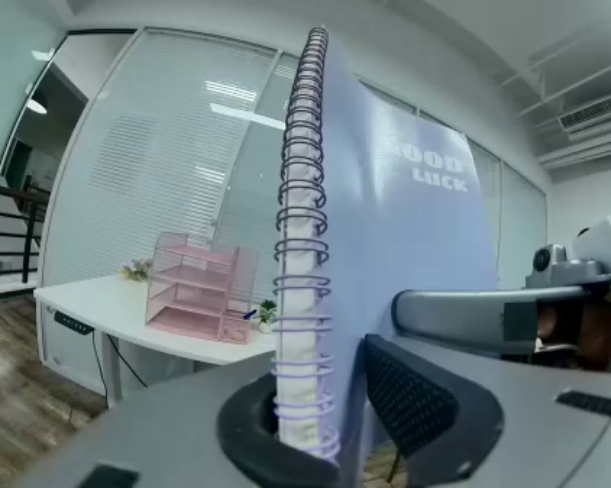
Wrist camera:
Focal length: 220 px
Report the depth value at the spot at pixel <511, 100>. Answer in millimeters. From where the picture was taken, the spot at pixel <511, 100> is about 1605 mm away.
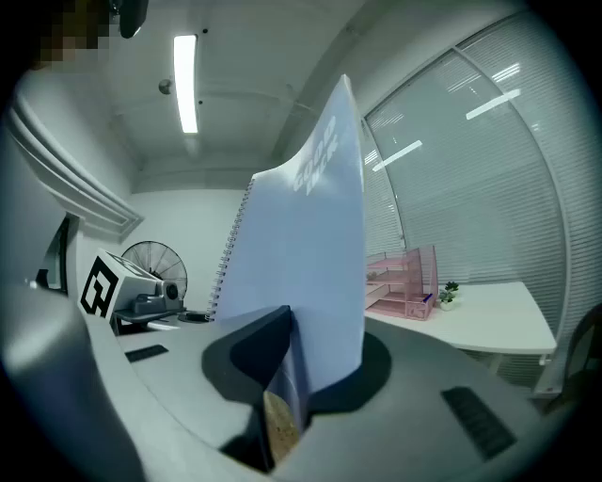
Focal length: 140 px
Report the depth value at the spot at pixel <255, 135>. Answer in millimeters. From where the picture was taken, the spot at pixel <255, 135> is about 2347 mm away.
